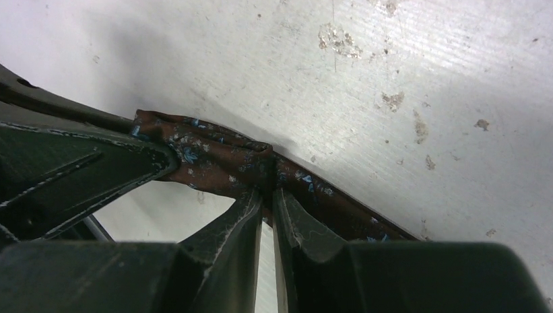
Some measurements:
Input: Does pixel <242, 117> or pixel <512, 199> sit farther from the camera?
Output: pixel <242, 117>
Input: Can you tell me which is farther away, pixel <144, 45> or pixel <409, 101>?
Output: pixel <144, 45>
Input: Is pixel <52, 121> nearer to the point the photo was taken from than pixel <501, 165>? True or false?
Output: false
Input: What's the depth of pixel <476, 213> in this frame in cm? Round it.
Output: 11 cm
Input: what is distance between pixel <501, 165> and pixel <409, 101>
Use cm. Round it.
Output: 4 cm
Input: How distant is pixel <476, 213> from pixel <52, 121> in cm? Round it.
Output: 18 cm
